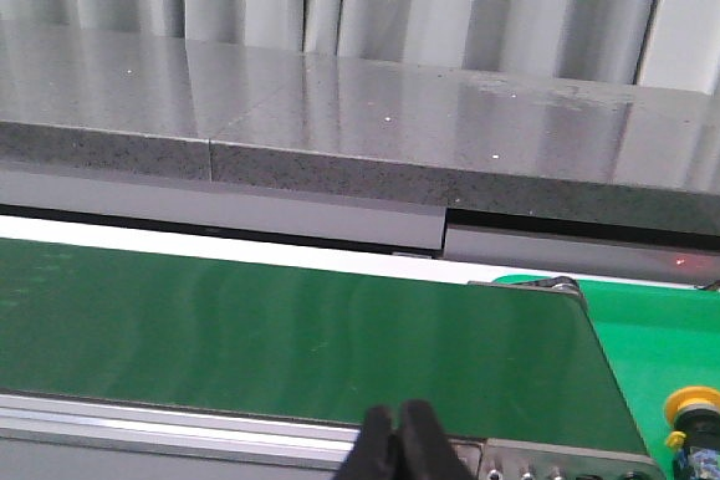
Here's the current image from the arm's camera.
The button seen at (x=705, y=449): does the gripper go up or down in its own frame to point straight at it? In the gripper's frame, pointing straight at the button seen at (x=705, y=449) requires the gripper to move down.
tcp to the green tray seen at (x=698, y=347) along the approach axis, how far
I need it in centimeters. About 33.9 cm along the axis.
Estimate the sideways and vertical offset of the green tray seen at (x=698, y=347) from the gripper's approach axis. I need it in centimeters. To center the green tray seen at (x=698, y=347) on the tool axis, the gripper moves 23.2 cm to the right and 14.5 cm down.
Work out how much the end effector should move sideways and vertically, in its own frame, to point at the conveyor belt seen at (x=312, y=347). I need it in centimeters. It's 4.8 cm to the left and 7.4 cm down.
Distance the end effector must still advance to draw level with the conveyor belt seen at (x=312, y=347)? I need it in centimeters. The conveyor belt seen at (x=312, y=347): 19.4 cm.
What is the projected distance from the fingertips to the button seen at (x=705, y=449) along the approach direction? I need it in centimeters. About 18.5 cm along the axis.
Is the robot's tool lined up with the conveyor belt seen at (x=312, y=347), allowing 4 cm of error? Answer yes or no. no
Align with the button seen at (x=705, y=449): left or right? I'm going with right.
